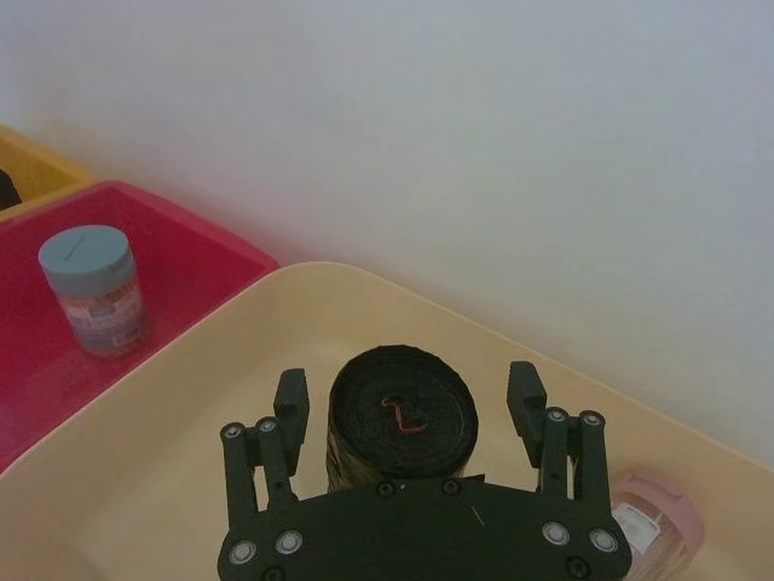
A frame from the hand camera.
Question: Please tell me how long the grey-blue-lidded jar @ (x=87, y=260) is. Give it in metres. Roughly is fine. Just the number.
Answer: 0.09

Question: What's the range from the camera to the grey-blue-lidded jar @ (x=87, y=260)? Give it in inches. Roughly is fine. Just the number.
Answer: 11

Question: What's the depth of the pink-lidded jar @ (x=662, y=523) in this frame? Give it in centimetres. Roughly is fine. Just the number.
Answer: 26

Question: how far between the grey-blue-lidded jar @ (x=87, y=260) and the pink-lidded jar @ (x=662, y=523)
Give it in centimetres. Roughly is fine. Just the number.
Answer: 36

